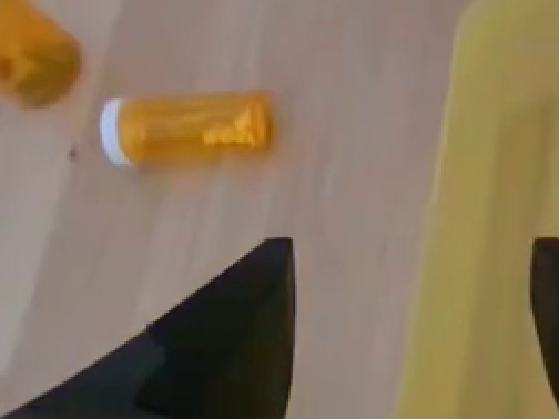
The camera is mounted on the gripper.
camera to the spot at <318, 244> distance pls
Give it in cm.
26.5

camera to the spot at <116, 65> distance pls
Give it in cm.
31.7

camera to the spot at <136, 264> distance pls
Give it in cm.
28.8

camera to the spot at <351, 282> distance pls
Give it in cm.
25.8

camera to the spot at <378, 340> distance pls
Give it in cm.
24.9

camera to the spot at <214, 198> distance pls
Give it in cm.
28.4

